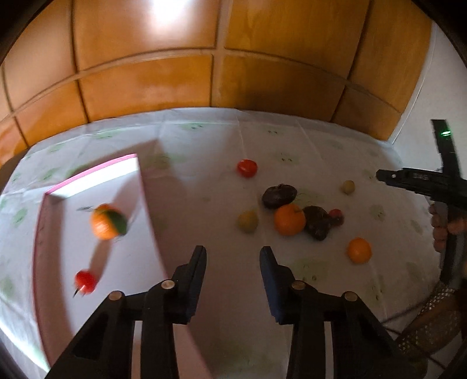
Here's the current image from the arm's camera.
If this scene were split into depth-ordered layers for compositing, would the layer for the blurred orange-and-green fruit seen at (108, 222) sit below the layer for the red tomato seen at (247, 168)?
no
If a box is put right beside the blurred orange-and-green fruit seen at (108, 222) on its right-hand side in the picture, is it horizontally closer to the yellow-green fruit seen at (248, 222) than the blurred orange-and-green fruit seen at (108, 222) is?
yes
Suppose the camera faces due south. Is the blurred orange-and-green fruit seen at (108, 222) on the west or east side of the red tomato seen at (247, 168)?
east
If a depth cutoff kept only the closer of the red tomato seen at (247, 168) and the blurred orange-and-green fruit seen at (108, 222), would the red tomato seen at (247, 168) be kept?
no
